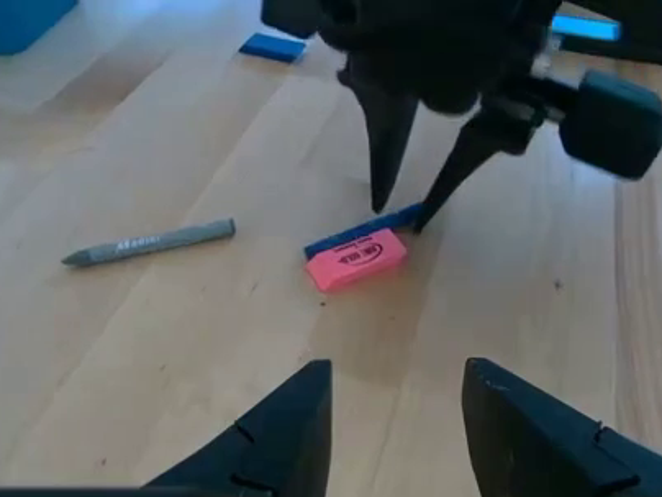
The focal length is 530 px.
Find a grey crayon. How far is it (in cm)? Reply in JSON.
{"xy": [146, 246], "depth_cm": 28.2}
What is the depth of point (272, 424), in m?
0.077
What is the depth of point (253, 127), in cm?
35.7
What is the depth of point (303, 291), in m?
0.273
